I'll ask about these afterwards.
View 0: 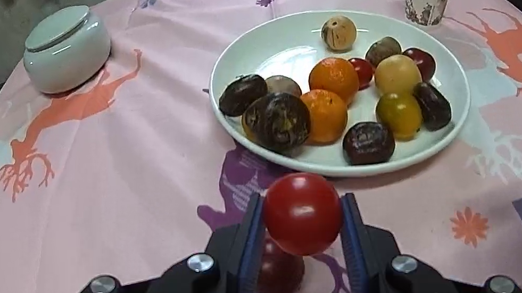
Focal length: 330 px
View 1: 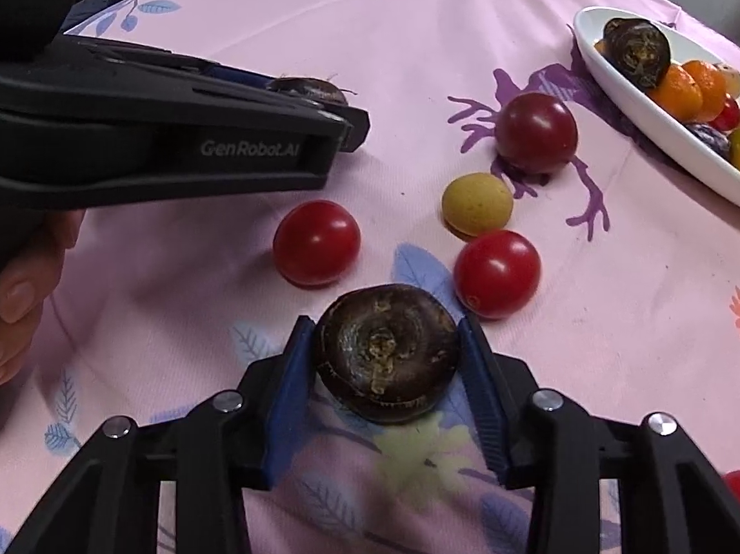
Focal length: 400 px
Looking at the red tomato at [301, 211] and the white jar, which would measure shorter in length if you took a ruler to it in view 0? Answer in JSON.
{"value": "red tomato"}

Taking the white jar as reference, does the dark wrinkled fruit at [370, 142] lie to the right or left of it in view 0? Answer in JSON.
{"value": "right"}

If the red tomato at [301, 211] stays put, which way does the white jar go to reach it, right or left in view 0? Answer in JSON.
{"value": "right"}

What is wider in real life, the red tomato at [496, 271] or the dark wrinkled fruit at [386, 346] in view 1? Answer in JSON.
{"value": "dark wrinkled fruit"}

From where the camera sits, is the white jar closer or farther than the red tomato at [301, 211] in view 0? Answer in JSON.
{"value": "farther"}

